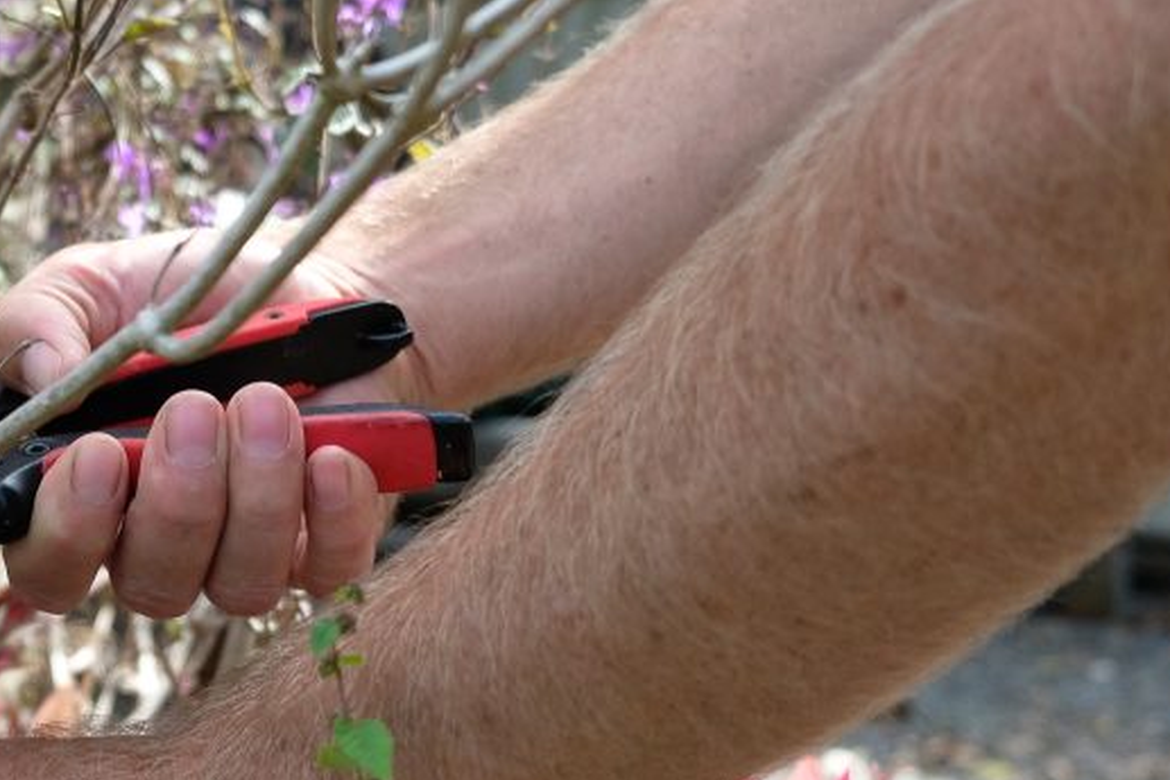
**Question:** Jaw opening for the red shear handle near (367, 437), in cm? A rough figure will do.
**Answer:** 2 cm.

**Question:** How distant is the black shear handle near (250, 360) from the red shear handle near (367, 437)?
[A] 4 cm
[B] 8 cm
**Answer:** [B]

